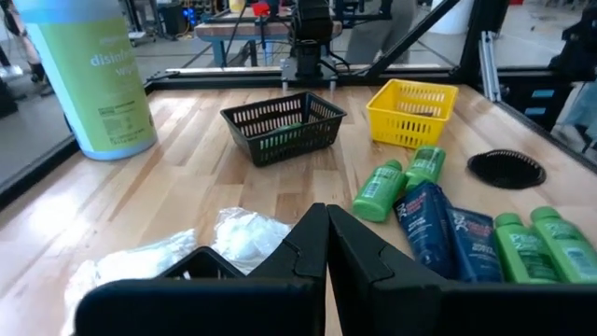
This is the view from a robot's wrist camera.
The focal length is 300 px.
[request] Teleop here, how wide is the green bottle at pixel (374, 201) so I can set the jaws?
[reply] Around 3.7cm.
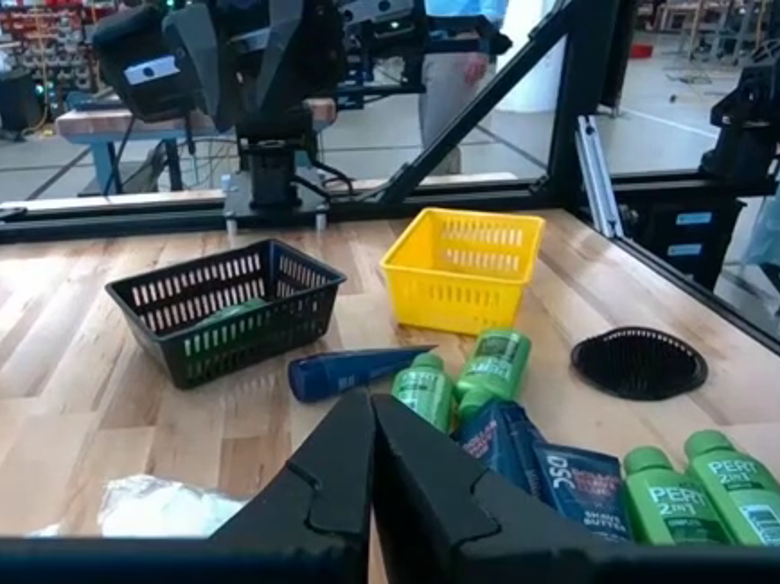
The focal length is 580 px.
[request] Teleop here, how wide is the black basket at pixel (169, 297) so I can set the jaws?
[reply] Around 15.3cm.
